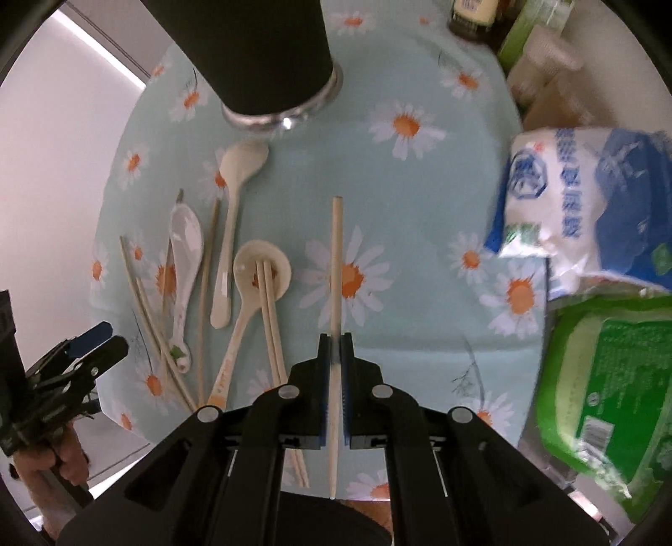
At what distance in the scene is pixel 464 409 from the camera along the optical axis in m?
0.07

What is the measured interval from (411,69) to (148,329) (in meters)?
0.35

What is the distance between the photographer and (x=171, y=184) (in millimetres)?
199

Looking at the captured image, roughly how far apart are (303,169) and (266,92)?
7.1cm

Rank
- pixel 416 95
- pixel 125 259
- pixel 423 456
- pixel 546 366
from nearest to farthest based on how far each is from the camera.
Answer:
pixel 423 456
pixel 546 366
pixel 416 95
pixel 125 259

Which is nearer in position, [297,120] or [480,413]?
[480,413]

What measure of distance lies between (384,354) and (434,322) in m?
0.04

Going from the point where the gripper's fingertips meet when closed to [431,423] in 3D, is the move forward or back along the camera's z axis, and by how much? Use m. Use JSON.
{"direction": "back", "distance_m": 0.059}

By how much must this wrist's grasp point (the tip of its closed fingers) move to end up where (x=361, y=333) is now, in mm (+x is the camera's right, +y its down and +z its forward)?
(18, 1, 44)

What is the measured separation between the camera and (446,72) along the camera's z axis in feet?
0.57

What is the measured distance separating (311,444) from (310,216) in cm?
15.0

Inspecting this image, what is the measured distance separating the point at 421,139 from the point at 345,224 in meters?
0.10

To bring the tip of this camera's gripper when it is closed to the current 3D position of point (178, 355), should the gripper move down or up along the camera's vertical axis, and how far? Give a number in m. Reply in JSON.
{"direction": "down", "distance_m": 0.029}

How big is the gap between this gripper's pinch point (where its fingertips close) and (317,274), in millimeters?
65

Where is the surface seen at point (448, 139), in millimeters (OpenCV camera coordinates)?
(93, -113, 172)

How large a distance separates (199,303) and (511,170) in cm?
26.7

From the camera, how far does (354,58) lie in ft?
0.61

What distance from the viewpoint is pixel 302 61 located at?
13.4 centimetres

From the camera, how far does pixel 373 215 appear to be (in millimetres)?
176

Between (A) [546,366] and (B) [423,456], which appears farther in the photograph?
(A) [546,366]

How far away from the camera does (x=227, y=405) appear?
0.18 metres

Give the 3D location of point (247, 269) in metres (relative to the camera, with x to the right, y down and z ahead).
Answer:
(-0.061, -0.007, 0.177)

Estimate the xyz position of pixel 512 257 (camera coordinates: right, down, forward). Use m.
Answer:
(0.137, -0.016, 0.162)

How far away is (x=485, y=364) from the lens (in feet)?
0.53

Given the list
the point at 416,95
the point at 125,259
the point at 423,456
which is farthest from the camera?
the point at 125,259

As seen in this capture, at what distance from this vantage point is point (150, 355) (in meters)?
0.19

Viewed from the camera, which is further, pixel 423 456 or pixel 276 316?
pixel 276 316
